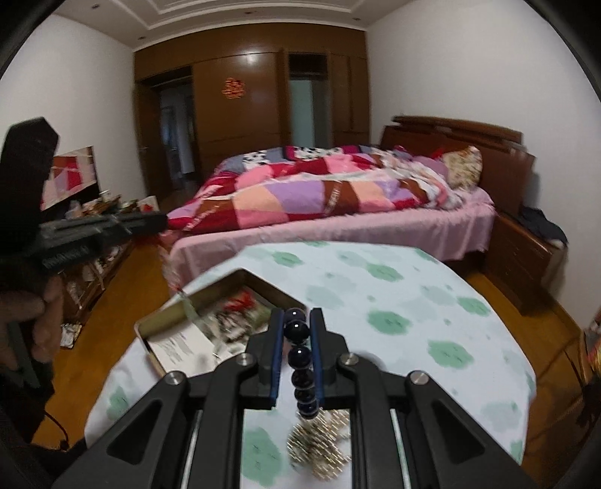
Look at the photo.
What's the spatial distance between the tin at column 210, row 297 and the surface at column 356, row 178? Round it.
Looks like 41 in.
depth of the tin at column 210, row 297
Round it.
14 in or so.
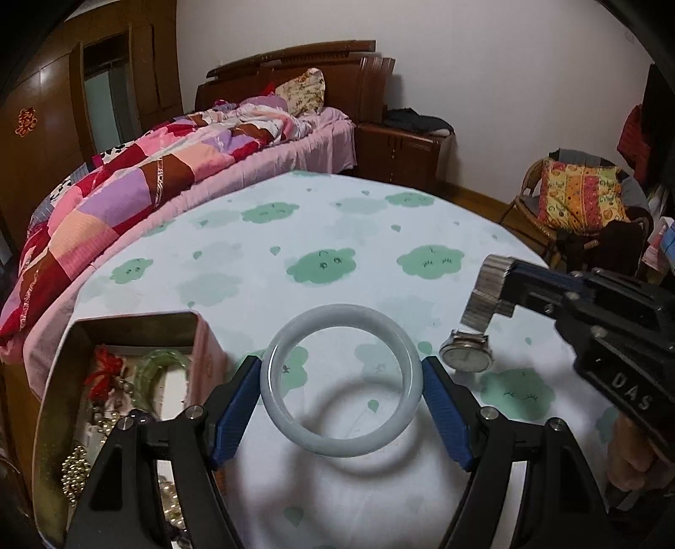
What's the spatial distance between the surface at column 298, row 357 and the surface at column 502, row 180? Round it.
Looks like 73 in.
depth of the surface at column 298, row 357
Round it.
7 in or so.
